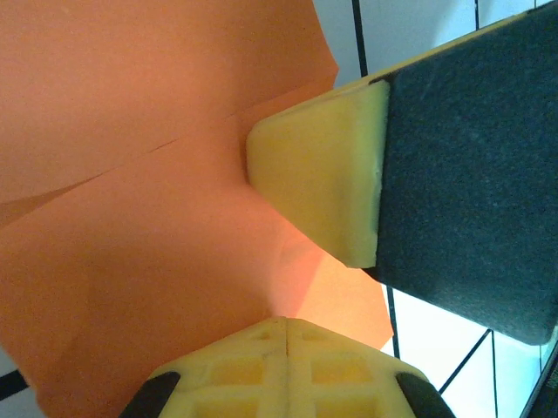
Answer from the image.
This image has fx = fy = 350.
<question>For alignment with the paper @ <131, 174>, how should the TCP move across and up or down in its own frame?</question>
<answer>1.2in to the left, 1.9in up.</answer>
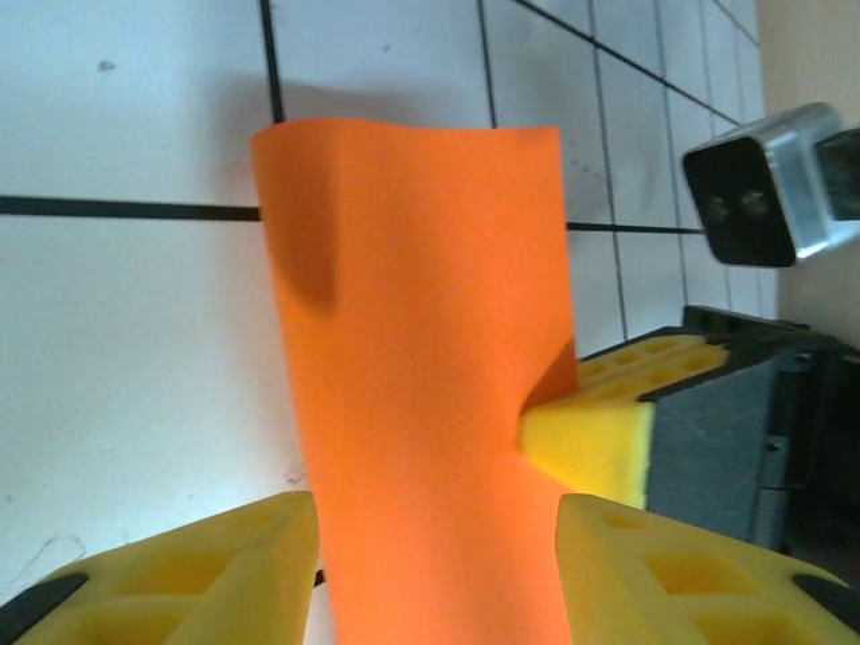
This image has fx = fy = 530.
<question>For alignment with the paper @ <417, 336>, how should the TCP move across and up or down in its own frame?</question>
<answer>0.2in to the left, 0.3in up.</answer>
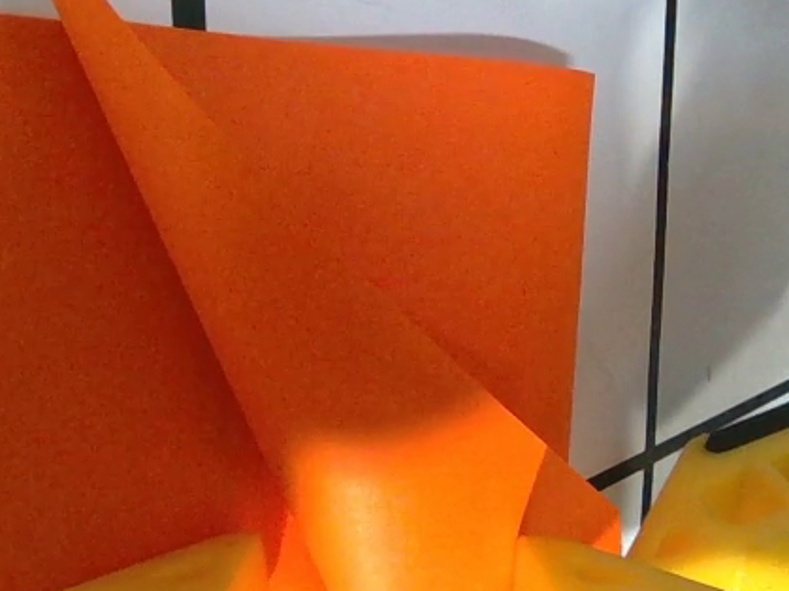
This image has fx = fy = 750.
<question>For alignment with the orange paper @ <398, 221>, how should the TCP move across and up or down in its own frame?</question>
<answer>0.1in to the right, 1.4in up.</answer>
